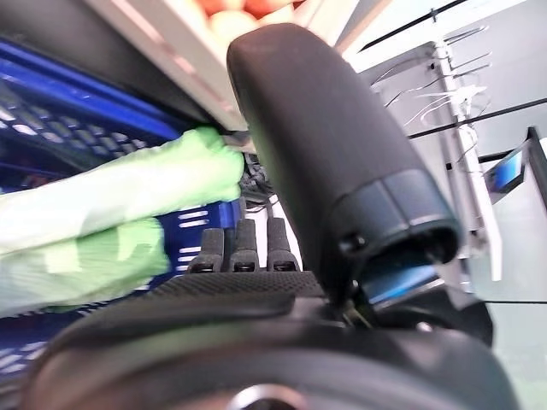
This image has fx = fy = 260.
### Report the depth value at the point at (x=407, y=305). Use centimeters. Tell me briefly.
5.9 cm from the camera.

### The point at (x=410, y=265) is less than 8 cm from camera, true? Answer yes or no.
Yes.

### Depth of the point at (x=379, y=299) from the viewer in centimeters? Answer in a sentence.
It's about 5.9 cm away.

### Need depth of the point at (x=371, y=284) from the camera. Use centimeters. Tell me briefly.
6.0 cm or so.

### Depth estimate for the point at (x=405, y=296), please. Use centimeters. Tell me briefly.
Approximately 5.9 cm.

